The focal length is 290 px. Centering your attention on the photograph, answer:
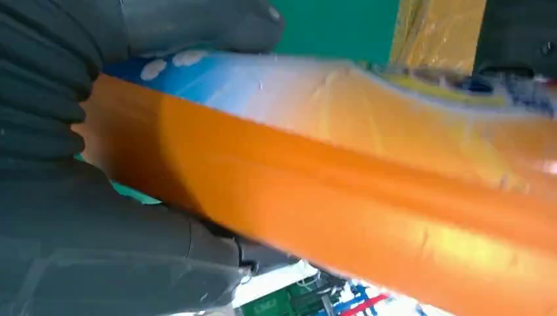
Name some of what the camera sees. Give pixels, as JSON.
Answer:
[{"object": "bottle", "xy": [341, 198]}]

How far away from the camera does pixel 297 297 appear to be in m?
2.15
